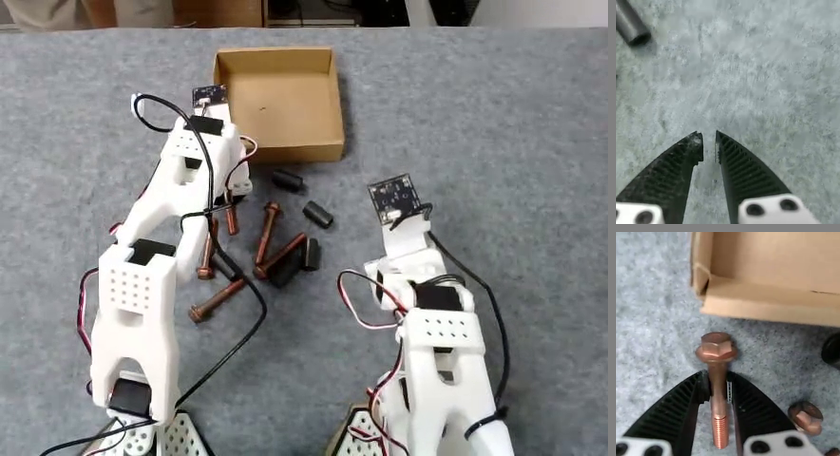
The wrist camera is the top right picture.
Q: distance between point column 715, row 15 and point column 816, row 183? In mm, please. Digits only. 150
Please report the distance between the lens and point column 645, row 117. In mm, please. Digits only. 145
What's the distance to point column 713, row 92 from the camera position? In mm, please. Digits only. 155
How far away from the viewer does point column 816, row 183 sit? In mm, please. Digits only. 168
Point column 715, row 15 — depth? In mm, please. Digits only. 160
